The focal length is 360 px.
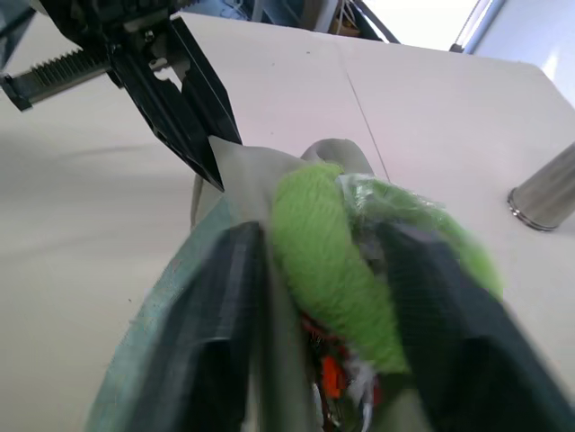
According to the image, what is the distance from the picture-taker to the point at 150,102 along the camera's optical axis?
14.3 cm

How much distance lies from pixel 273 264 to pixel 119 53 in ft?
0.36

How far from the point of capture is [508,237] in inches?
14.97

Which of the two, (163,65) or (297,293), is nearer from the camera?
(297,293)

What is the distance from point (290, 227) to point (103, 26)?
4.34 inches

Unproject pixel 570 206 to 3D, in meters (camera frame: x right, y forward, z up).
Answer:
(0.309, 0.376, 0.010)

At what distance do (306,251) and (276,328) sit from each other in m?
0.02

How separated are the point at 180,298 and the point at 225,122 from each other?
9.9cm

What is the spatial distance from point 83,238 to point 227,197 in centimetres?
20.1

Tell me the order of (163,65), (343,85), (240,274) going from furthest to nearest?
(343,85), (163,65), (240,274)

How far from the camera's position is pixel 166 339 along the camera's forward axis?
2.41 inches

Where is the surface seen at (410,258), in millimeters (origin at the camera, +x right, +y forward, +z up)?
(29, 80, -10)

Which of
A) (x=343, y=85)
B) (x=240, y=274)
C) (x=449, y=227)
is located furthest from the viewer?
(x=343, y=85)

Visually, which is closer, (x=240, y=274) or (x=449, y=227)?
(x=240, y=274)

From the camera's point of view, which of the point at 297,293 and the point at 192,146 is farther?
the point at 192,146

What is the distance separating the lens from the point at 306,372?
0.290 ft

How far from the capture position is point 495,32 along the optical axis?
3.156 feet

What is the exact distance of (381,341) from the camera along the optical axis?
85 millimetres

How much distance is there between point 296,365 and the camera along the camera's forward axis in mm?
87

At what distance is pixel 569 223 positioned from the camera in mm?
415

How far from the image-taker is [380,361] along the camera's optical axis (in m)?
0.09

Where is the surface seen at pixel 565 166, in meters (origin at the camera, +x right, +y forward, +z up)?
(0.282, 0.349, 0.050)

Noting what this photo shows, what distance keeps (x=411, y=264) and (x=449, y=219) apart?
48 millimetres
